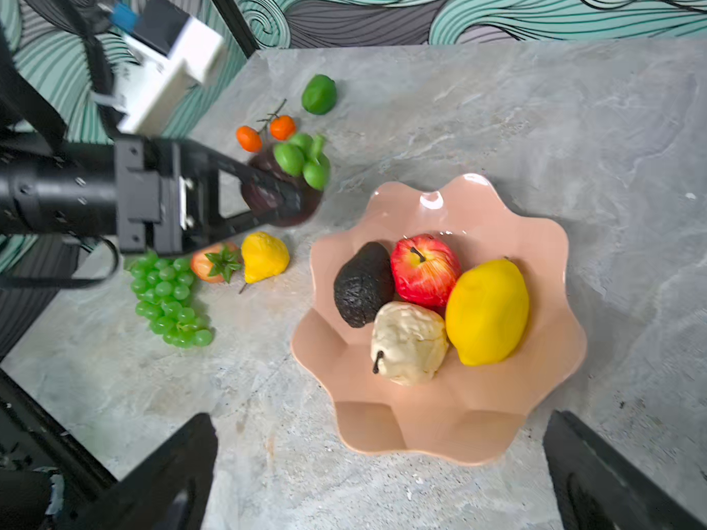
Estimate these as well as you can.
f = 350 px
[request] Is it false that the lime is closer to the camera than the avocado?
[reply] yes
[request] If the camera may only move in a straight line, which of the avocado or the lime is the longer trip to bump?
[reply] the lime
